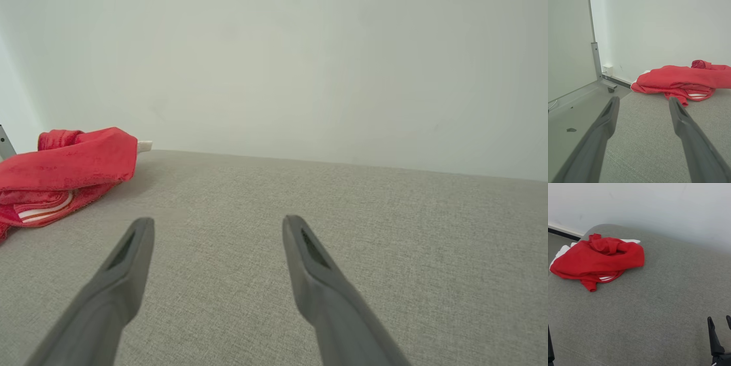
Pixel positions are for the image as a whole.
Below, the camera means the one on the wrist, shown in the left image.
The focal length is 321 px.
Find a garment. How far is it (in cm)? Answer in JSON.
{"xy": [52, 176], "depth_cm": 36.4}
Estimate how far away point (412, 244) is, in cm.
23.8
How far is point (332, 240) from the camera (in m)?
0.258
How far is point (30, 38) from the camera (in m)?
0.896
